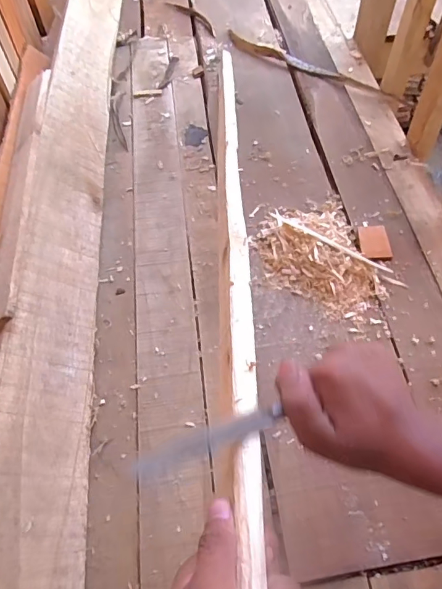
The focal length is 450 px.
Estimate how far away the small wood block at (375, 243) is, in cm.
69.9
